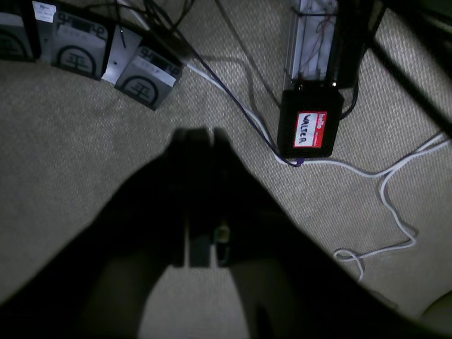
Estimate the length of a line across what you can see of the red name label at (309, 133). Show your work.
Actual size ≈ 7.0 cm
Edges: (308, 147), (312, 111)
Apparent size = √((312 − 308)² + (147 − 111)²) = 36 px
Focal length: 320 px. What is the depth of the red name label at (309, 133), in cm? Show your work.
Distance = focal length × actual size ÷ apparent size = 320 × 7.0 ÷ 36 = 62.2 cm
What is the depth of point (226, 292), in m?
1.067
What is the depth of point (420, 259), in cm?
93.1
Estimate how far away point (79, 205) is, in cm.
87.3
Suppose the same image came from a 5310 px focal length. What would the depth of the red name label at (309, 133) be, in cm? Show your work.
Distance = focal length × actual size ÷ apparent size = 5310 × 7.0 ÷ 36 = 1032.5 cm
